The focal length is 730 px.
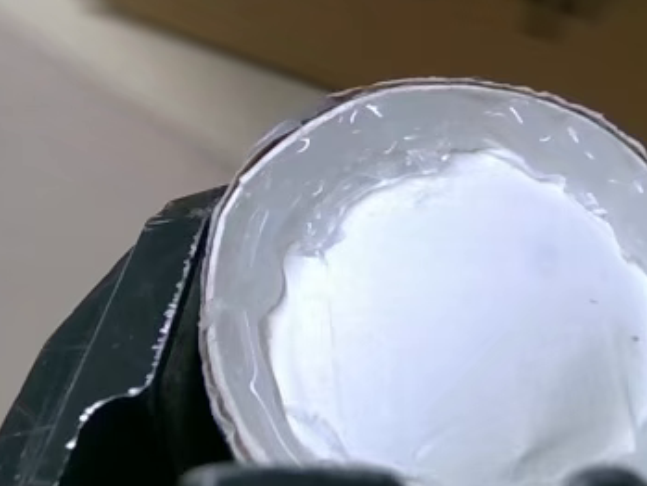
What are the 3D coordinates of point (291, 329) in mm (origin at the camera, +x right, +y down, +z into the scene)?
(-3, 8, 72)

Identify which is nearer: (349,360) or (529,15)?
(349,360)

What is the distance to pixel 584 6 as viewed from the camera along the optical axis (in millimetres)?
268

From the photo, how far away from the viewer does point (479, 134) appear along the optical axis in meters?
0.078

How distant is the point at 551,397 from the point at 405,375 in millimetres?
14

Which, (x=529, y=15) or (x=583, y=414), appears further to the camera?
(x=529, y=15)

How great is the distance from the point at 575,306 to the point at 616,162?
0.015 m

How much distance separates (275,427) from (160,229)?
0.077 ft

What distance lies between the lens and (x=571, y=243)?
7.2 centimetres

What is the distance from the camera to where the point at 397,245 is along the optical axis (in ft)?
0.247

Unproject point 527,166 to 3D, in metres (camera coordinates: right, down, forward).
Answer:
(0.021, -0.008, 0.076)

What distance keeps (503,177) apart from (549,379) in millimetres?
21

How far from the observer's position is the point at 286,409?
6.6 centimetres

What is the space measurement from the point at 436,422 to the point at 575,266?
0.068ft

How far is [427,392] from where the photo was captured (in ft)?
0.228

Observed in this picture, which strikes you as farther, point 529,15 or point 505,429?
point 529,15

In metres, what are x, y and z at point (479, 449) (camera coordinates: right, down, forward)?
(0.014, 0.018, 0.065)

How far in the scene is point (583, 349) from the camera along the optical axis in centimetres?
7.0

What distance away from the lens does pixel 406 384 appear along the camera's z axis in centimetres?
7.0

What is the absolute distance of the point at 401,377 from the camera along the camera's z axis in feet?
0.231
